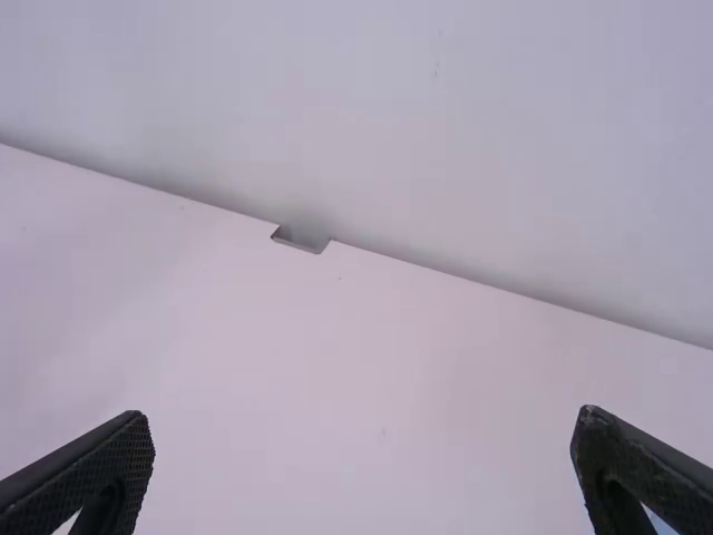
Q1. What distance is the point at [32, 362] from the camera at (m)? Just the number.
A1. 0.355

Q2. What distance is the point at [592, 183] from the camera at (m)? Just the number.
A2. 0.392

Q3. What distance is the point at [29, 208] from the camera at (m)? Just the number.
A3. 0.507

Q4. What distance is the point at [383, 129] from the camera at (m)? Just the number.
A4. 0.432

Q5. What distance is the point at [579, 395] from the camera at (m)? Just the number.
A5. 0.376

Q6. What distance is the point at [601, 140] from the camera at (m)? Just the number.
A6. 0.368

